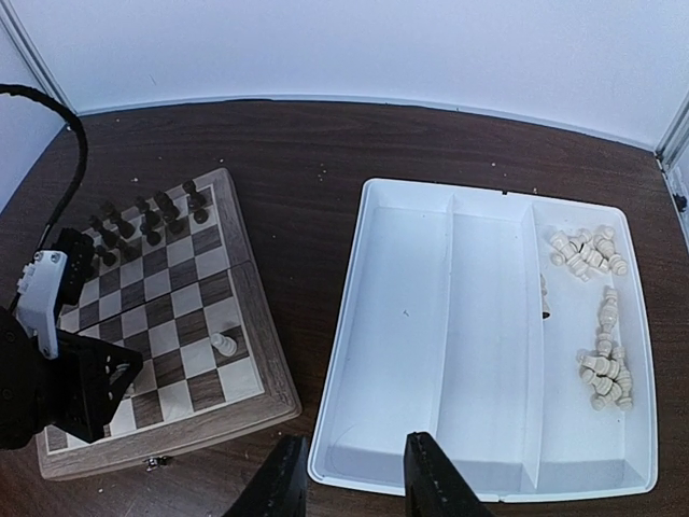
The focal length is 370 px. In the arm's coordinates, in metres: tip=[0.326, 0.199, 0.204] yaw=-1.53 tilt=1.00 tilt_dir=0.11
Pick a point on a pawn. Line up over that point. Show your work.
Pawn: pixel (223, 344)
Going straight down, the gripper lands at: (380, 461)
Gap right in the picture ~ -0.117 m
Gap up in the picture ~ 0.085 m
Picture right, in the arm's axes = (cos(yaw), sin(yaw)) = (cos(-1.53), sin(-1.53)) = (0.041, -0.999)
Picture up, in the arm's axes = (-sin(yaw), cos(yaw)) = (0.999, 0.041)
Move = gap right * picture right + gap up * picture up = -0.117 * (0.041, -0.999) + 0.085 * (0.999, 0.041) = (0.080, 0.120) m
New position = tip + move = (0.326, 0.199) + (0.080, 0.120) = (0.406, 0.319) m
Distance to move = sqrt(0.080**2 + 0.120**2) = 0.144 m
Lined up before the move (within 0.02 m)? 0.144 >= 0.02, so no
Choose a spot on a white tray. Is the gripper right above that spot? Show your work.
White tray: pixel (409, 323)
Going straight down, the gripper lands at: (380, 461)
Gap right in the picture ~ 0.029 m
Gap up in the picture ~ 0.115 m
Picture right, in the arm's axes = (cos(yaw), sin(yaw)) = (cos(-1.53), sin(-1.53)) = (0.041, -0.999)
Picture up, in the arm's axes = (-sin(yaw), cos(yaw)) = (0.999, 0.041)
Move = gap right * picture right + gap up * picture up = 0.029 * (0.041, -0.999) + 0.115 * (0.999, 0.041) = (0.116, -0.024) m
New position = tip + move = (0.326, 0.199) + (0.116, -0.024) = (0.442, 0.175) m
Distance to move = sqrt(0.116**2 + (-0.024)**2) = 0.118 m
Lined up (within 0.02 m)? 0.118 >= 0.02, so no
